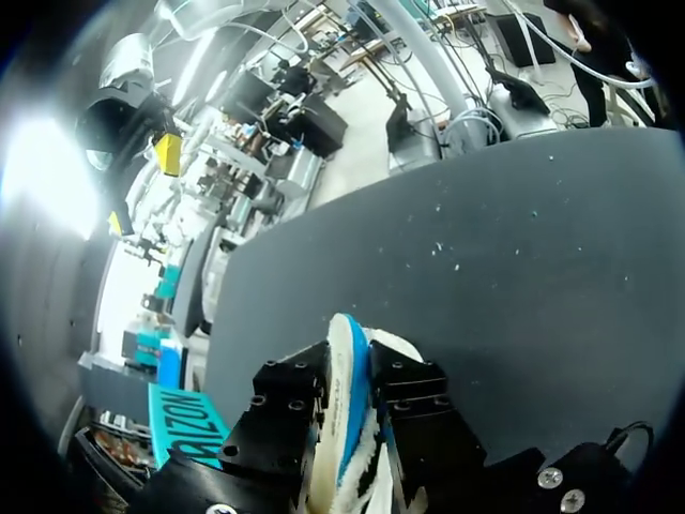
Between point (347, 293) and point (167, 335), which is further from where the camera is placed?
point (167, 335)

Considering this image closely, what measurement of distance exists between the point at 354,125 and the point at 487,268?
2.346 m

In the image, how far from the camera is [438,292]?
0.164 metres

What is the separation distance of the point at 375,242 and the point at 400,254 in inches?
1.40

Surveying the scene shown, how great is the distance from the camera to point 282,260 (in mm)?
347

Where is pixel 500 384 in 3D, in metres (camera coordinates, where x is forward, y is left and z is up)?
(0.107, -0.098, -0.079)

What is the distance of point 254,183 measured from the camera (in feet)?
6.990

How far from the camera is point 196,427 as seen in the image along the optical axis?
0.247 m

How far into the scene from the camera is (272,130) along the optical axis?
179.8 centimetres

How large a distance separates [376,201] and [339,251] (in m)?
0.070

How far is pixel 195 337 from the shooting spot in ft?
3.160

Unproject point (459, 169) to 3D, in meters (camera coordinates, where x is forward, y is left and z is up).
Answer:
(0.186, -0.106, 0.090)

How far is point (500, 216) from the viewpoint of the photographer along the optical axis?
14.6 centimetres

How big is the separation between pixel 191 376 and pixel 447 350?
4.202ft

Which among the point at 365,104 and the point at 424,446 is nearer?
the point at 424,446

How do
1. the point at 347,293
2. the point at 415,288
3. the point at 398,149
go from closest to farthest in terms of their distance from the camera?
1. the point at 415,288
2. the point at 347,293
3. the point at 398,149

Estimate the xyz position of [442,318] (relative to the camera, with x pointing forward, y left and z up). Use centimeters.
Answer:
(15.4, -6.9, -4.1)

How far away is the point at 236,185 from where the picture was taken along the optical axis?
326.9 centimetres

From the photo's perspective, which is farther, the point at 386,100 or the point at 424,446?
the point at 386,100

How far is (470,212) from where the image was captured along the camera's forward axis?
0.545 feet

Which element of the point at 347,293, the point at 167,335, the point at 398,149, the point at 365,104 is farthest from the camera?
the point at 365,104

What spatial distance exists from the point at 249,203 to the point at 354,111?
1830 millimetres

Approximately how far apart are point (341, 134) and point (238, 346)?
2.192 meters
